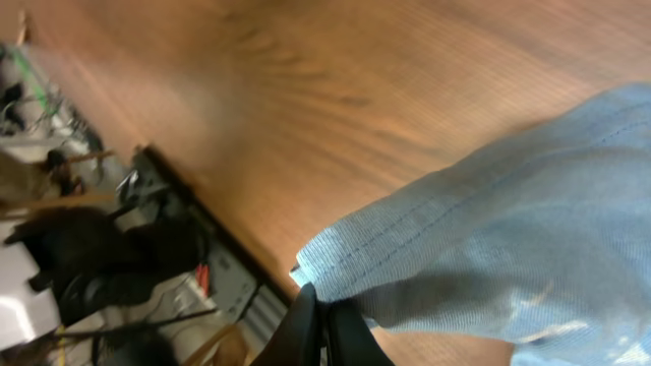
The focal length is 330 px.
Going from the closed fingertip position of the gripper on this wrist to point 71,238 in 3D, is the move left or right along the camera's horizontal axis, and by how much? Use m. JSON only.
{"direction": "left", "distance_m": 0.193}

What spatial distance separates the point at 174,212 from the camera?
1.234ft

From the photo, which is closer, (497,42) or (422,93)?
(497,42)

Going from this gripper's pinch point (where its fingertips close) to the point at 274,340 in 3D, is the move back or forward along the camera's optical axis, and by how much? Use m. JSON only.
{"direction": "back", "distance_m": 0.032}

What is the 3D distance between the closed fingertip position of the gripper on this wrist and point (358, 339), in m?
0.034

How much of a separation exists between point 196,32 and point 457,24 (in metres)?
0.282

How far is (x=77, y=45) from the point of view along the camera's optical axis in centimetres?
51.5

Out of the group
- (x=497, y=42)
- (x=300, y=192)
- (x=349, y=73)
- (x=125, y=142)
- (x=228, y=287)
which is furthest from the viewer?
(x=125, y=142)

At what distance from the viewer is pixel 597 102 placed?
0.198 metres

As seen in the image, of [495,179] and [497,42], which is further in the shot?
[497,42]

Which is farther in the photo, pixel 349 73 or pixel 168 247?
pixel 168 247

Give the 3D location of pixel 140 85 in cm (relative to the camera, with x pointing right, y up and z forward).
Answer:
(-24.3, 12.8, 43.8)

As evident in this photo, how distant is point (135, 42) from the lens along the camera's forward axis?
17.08 inches

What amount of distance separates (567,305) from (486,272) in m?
0.048

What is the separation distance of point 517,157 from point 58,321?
35.0cm

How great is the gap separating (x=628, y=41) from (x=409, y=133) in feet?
0.448

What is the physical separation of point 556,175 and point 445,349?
160 millimetres

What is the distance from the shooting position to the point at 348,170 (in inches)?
11.50

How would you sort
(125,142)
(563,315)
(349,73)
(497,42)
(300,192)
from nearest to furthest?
(563,315) < (497,42) < (349,73) < (300,192) < (125,142)

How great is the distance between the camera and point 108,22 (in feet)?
1.520

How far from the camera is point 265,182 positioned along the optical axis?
0.343m

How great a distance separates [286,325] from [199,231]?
1.055 feet

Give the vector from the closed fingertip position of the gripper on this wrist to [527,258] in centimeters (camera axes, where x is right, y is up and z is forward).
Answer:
(11.9, -1.0, 9.5)

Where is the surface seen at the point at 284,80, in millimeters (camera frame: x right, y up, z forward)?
(-37, 97, 317)

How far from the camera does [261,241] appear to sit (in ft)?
1.165

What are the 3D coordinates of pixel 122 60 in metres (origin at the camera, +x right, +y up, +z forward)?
(-0.278, 0.168, 0.454)

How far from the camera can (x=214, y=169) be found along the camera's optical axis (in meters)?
0.381
